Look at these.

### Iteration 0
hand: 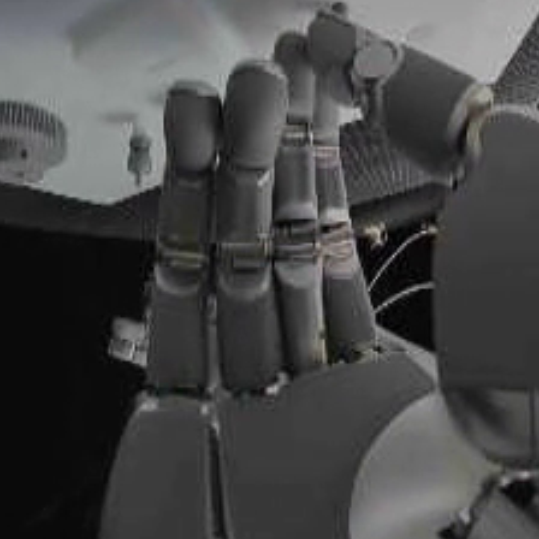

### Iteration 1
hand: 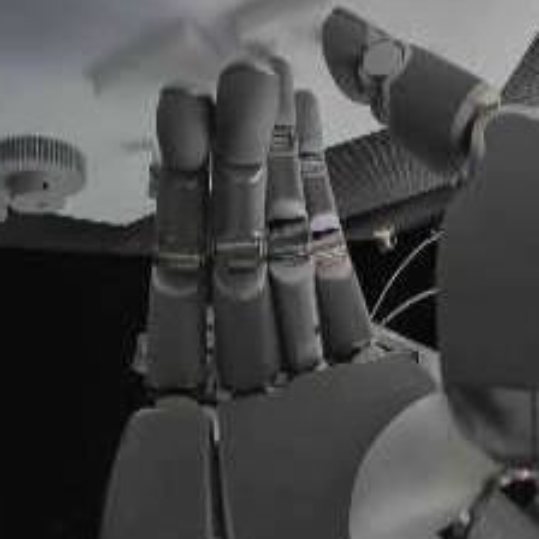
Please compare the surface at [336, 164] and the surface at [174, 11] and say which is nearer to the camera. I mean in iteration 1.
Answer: surface at [174, 11]
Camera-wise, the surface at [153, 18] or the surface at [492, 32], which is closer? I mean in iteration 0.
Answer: surface at [153, 18]
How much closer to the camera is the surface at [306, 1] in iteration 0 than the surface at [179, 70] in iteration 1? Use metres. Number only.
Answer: 0.023
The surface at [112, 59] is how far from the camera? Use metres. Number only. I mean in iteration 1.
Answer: 0.116
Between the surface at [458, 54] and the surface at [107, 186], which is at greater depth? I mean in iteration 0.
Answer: surface at [107, 186]
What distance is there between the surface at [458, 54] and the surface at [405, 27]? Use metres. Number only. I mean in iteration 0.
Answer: 0.058
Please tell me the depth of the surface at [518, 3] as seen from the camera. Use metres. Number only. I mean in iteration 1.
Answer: 0.101
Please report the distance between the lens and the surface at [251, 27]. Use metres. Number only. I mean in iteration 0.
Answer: 0.123
